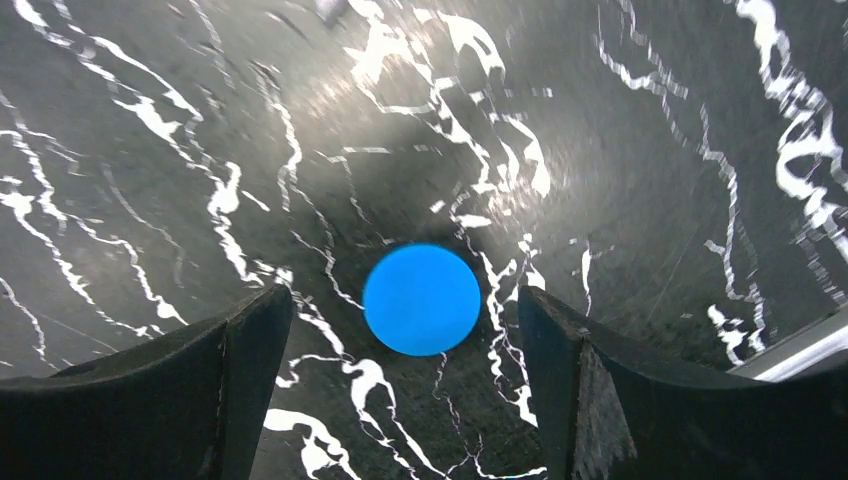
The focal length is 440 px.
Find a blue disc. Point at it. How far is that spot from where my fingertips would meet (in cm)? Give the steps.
Where the fingertips would meet: pixel (401, 295), depth ≈ 14.9 cm
Blue disc: pixel (422, 300), depth ≈ 18.3 cm
Forward = object depth - fingertip depth = 18.3 - 14.9 = 3.4 cm
Right of the fingertips ≈ 0.7 cm
Down from the fingertips ≈ 0.6 cm
Distance = √(forward² + right² + down²) = √(3.4² + 0.7² + 0.6²) = 3.5 cm
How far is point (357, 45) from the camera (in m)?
0.164
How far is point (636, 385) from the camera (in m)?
0.068
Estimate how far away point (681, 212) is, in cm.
18.8
